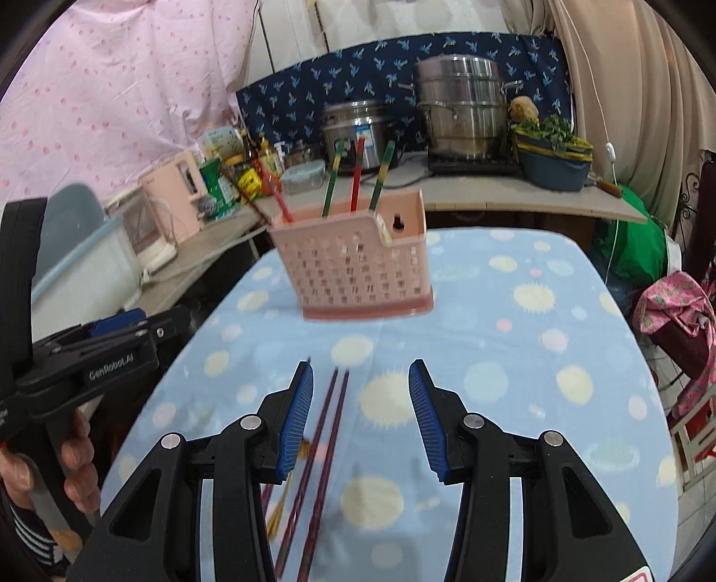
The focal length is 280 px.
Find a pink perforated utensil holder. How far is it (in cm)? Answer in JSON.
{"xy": [344, 269], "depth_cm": 32.9}
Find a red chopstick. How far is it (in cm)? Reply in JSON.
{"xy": [312, 532], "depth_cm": 17.0}
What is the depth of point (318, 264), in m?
0.34
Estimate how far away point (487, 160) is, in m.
0.66
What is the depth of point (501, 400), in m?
0.23
